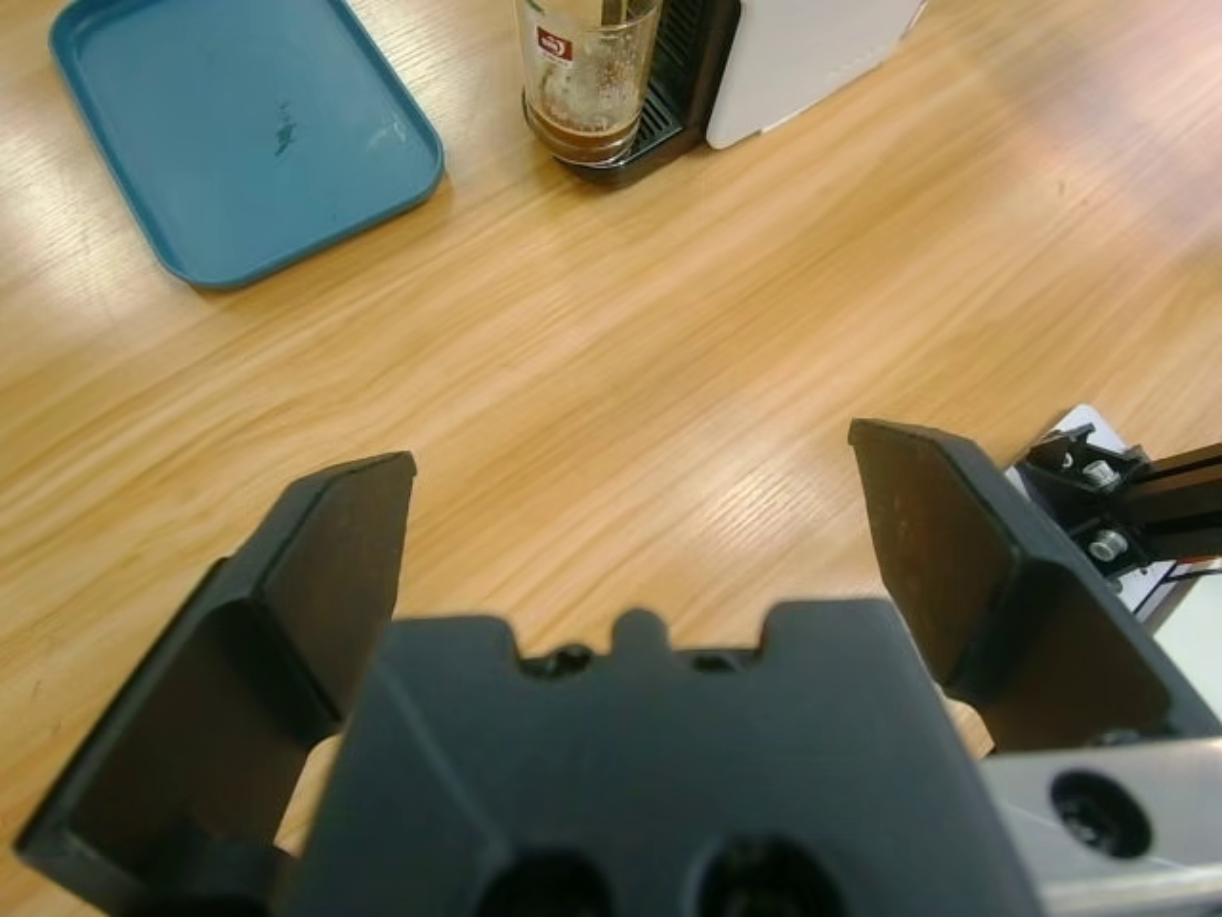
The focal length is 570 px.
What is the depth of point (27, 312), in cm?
30.0
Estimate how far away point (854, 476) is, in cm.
34.1
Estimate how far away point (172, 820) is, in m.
0.062
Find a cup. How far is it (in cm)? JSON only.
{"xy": [587, 48], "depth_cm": 26.2}
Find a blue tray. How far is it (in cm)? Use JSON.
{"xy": [256, 128], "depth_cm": 33.6}
